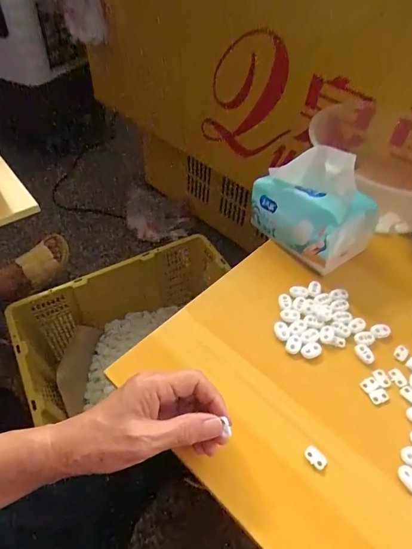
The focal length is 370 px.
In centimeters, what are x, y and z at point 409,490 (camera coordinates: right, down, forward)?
(17.3, 18.3, 31.0)

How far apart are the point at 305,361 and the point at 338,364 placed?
0.115 ft

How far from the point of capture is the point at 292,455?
32.6cm

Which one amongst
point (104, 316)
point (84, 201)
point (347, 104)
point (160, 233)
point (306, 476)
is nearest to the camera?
point (306, 476)

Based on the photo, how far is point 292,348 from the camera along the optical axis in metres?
0.389

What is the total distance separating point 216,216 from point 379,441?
91.0 cm

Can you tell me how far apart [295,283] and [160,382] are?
0.223 meters

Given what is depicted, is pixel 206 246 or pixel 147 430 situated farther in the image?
pixel 206 246

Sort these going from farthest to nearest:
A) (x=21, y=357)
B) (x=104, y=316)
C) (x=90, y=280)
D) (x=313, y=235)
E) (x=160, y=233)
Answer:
1. (x=160, y=233)
2. (x=104, y=316)
3. (x=90, y=280)
4. (x=21, y=357)
5. (x=313, y=235)

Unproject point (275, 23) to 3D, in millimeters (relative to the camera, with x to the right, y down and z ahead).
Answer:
(111, -399, 581)

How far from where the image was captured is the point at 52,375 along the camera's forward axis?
2.555 feet

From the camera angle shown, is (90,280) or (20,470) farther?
(90,280)

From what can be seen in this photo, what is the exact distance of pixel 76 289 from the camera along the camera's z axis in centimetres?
80.0

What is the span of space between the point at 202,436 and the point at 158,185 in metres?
0.937

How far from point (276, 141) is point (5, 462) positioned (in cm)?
76.1

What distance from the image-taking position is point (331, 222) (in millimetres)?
422

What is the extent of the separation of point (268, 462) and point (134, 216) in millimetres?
964

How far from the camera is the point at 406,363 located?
38.6cm

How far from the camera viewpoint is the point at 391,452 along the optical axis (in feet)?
1.086

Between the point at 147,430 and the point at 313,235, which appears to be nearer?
the point at 147,430

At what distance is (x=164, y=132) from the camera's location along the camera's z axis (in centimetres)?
85.4

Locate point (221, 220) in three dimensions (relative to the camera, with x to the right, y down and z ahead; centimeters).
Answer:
(4.9, -17.4, 117.8)

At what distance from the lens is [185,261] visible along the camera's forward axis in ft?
3.013
